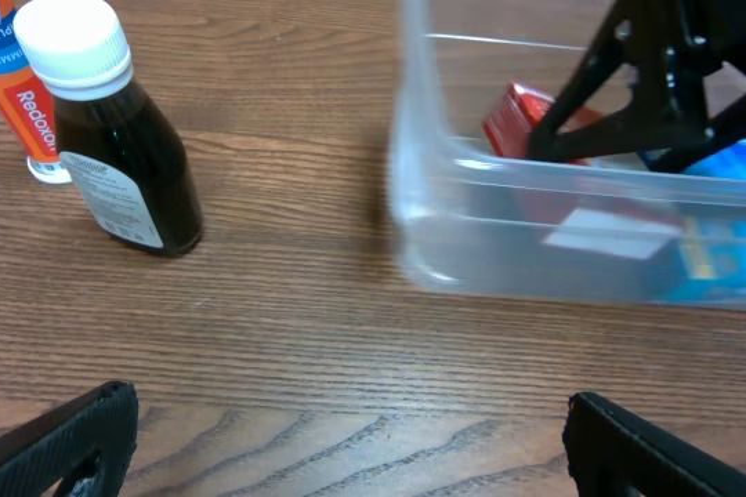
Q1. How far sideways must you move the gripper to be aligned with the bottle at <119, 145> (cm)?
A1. left 8.4 centimetres

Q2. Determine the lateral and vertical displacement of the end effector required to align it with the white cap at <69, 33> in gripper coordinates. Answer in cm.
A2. left 8.5 centimetres and up 7.2 centimetres

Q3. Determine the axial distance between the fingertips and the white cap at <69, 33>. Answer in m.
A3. 0.080 metres

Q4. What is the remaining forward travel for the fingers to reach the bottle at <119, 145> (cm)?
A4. 9.2 centimetres

